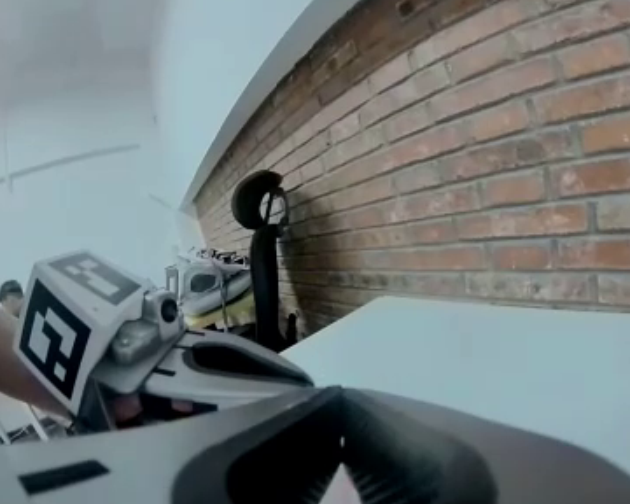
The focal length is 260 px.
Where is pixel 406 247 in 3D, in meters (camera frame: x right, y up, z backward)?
(0.206, 0.011, -0.573)

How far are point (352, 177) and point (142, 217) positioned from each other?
2.097 metres

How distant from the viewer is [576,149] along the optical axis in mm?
258

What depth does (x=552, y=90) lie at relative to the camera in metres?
0.261

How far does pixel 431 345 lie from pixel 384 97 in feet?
1.658

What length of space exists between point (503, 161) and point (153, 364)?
0.506m

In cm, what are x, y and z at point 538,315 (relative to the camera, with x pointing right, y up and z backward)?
(36.6, -10.5, -33.8)

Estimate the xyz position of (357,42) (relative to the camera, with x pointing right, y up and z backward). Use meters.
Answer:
(0.082, 0.480, -0.516)

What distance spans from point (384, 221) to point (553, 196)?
1.190ft

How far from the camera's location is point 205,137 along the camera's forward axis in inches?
42.95

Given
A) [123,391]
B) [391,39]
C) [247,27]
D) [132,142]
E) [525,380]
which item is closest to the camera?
[123,391]

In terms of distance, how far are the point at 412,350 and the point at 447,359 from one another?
65mm

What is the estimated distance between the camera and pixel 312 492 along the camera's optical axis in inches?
3.12

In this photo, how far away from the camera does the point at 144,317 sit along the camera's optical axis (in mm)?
170

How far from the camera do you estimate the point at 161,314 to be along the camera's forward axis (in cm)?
17.8

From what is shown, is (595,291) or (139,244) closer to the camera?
(595,291)

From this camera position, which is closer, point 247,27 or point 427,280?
point 427,280

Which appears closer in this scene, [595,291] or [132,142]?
[595,291]

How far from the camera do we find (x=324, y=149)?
71.1 cm

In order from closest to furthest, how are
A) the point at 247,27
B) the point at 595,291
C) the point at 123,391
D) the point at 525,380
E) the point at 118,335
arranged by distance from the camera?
the point at 123,391 < the point at 118,335 < the point at 525,380 < the point at 595,291 < the point at 247,27

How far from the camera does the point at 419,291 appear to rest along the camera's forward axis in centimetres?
57.3

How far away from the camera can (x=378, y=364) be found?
38.5 cm

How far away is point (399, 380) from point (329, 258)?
1.727 feet
